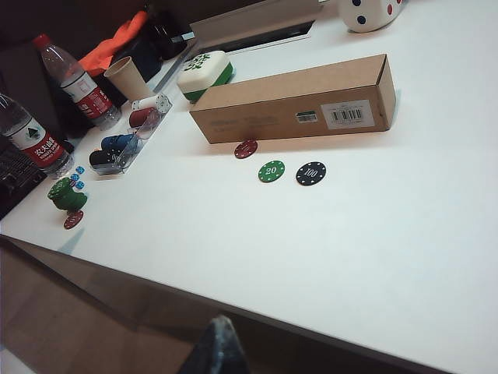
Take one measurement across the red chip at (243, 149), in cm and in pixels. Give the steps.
Actual size ~ 3.9 cm
Opposite edges: (235, 156), (256, 141)
Apparent size = sqrt((256 - 235)**2 + (156 - 141)**2) = 26 px
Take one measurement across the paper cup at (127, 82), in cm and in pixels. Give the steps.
Actual size ~ 6.0 cm
Opposite edges: (118, 89), (140, 75)
Apparent size = sqrt((140 - 118)**2 + (89 - 75)**2) = 26 px
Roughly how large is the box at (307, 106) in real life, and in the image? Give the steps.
Actual size ~ 29.3 cm
Opposite edges: (199, 127), (394, 90)
Apparent size = sqrt((394 - 199)**2 + (127 - 90)**2) = 198 px
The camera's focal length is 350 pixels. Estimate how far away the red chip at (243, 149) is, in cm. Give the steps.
Distance from the camera = focal length * actual size / apparent size = 350 * 3.9 / 26 = 52.5 cm
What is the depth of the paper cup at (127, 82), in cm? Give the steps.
Distance from the camera = focal length * actual size / apparent size = 350 * 6.0 / 26 = 80.8 cm
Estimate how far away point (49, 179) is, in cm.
79.6
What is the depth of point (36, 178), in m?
0.808
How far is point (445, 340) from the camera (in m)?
0.261
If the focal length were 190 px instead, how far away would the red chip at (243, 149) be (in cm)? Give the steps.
Distance from the camera = focal length * actual size / apparent size = 190 * 3.9 / 26 = 28.5 cm
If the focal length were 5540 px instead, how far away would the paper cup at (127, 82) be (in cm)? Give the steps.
Distance from the camera = focal length * actual size / apparent size = 5540 * 6.0 / 26 = 1278.5 cm
